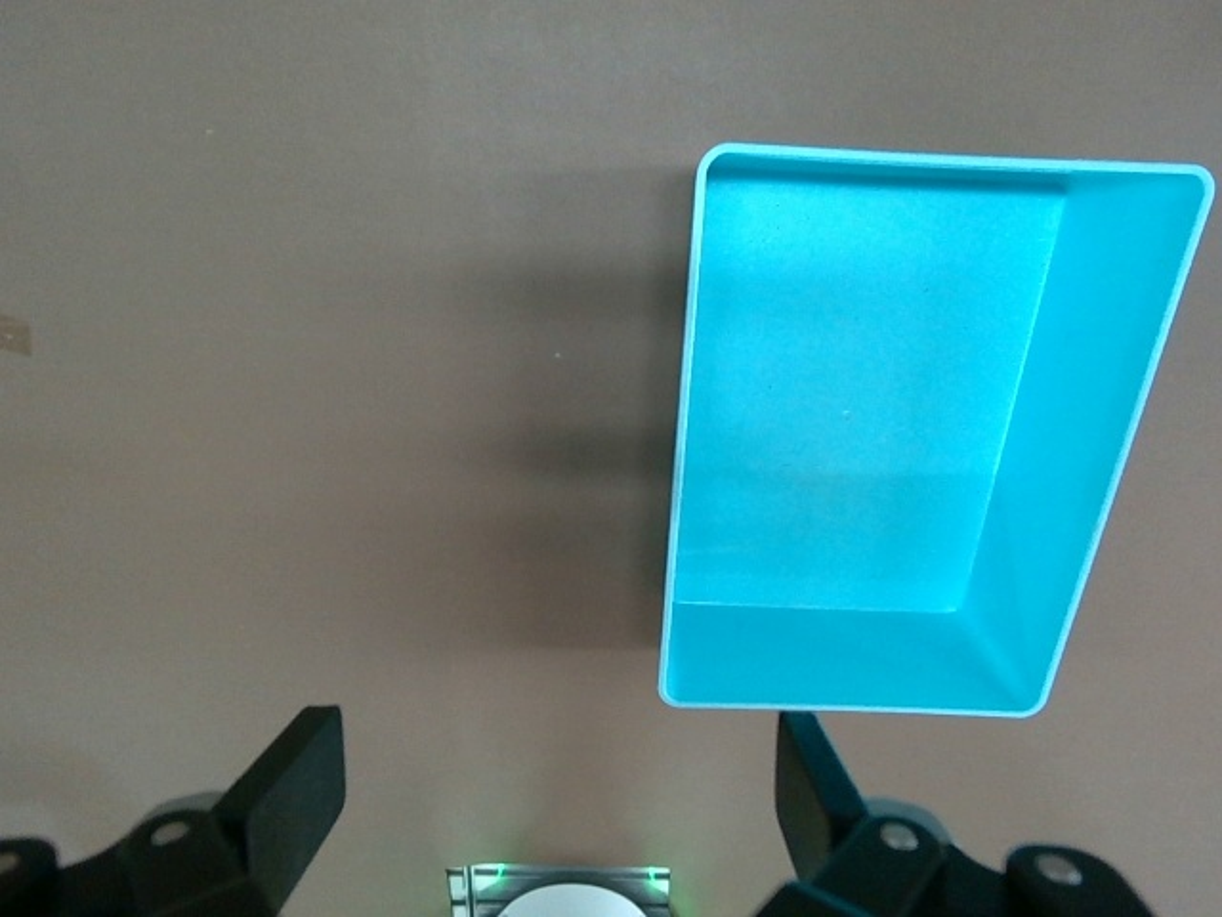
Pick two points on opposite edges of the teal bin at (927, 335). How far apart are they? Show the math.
Physical span ≈ 25.1 cm
Edge pixels: (680, 416), (1128, 449)
Span in the image = sqrt((1128 - 680)^2 + (449 - 416)^2) = 449 px
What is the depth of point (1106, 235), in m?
0.402
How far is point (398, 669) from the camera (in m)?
0.566
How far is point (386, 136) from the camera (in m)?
0.423
